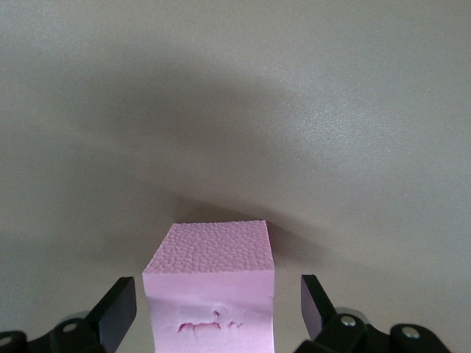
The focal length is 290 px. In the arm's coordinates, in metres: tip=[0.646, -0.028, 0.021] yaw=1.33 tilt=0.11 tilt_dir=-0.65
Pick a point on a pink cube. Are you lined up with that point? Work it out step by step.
Pink cube: pixel (210, 287)
Where the gripper would land: (218, 281)
Offset right in the picture ≈ 0.002 m
Offset up in the picture ≈ 0.025 m (as if seen from straight overhead; perspective puts the point's pixel below the landing spot)
Picture right, in the arm's axes = (cos(yaw), sin(yaw)) = (cos(1.33), sin(1.33)) = (0.238, 0.971)
Picture up, in the arm's axes = (-sin(yaw), cos(yaw)) = (-0.971, 0.238)
Move = offset right × picture right + offset up × picture up = 0.002 × (0.238, 0.971) + 0.025 × (-0.971, 0.238) = (-0.024, 0.008) m
Target = tip + move = (0.646, -0.028) + (-0.024, 0.008) = (0.622, -0.020) m
Distance to move = √((-0.024)² + 0.008²) = 0.025 m
Lined up (within 0.02 m)? 0.025 ≥ 0.02, so no
